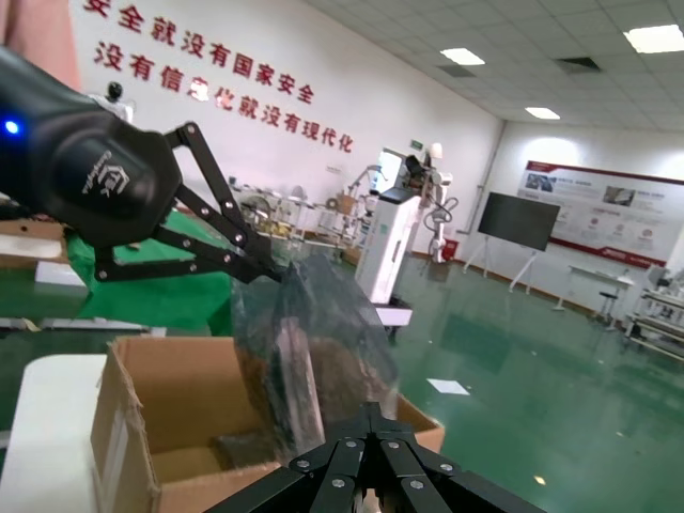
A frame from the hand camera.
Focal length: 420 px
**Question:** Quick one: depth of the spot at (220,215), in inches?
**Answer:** 10.9 in

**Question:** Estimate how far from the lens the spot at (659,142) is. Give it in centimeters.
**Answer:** 599.8 cm

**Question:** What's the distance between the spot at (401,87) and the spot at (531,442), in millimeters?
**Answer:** 5957 mm

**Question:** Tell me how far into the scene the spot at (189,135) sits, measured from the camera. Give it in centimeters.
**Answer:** 26.5 cm

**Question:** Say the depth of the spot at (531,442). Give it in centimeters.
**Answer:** 240.4 cm

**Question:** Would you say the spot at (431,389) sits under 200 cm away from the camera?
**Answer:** nope

